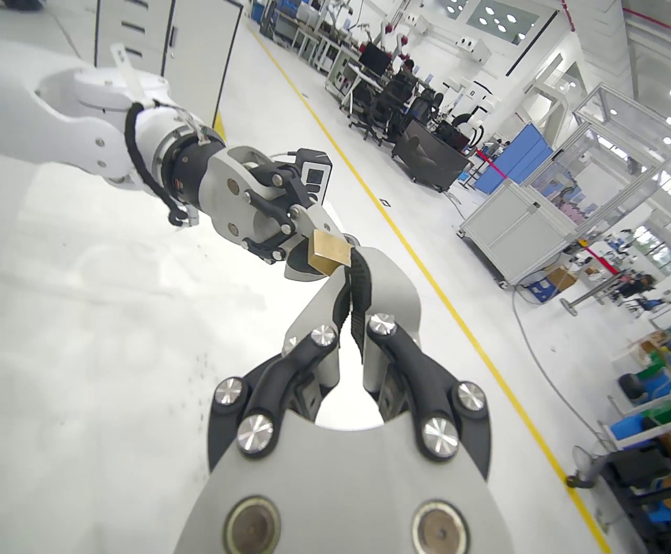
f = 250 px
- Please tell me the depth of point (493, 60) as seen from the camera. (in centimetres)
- That's 565 cm.
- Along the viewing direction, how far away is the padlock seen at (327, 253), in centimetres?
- The depth is 17 cm.
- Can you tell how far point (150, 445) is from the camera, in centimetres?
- Maybe 24 cm.
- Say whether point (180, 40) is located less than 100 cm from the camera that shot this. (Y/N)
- N
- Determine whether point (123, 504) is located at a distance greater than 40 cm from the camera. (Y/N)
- N
